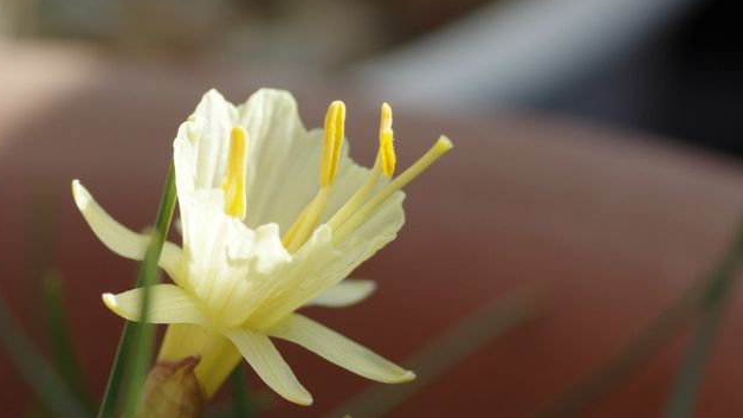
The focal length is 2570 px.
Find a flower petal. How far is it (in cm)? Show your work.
Pixel: (340, 349)
Edge pixels: (275, 325), (409, 381)
Size in pixels = sqrt((409 - 275)**2 + (381 - 325)**2) = 145 px
Physical size ~ 1.3 cm
Depth = focal length * physical size / size in pixels = 2570 * 1.3 / 145 = 23.0 cm
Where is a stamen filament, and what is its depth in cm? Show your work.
Pixel: (324, 178)
Edge pixels: (296, 249), (344, 104)
Size in pixels = sqrt((344 - 296)**2 + (249 - 104)**2) = 153 px
Physical size ~ 1.4 cm
Depth = focal length * physical size / size in pixels = 2570 * 1.4 / 153 = 23.5 cm
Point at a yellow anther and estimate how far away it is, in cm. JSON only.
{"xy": [236, 175], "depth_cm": 22.4}
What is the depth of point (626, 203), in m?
0.330
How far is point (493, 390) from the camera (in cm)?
33.0
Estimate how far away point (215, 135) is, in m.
0.230
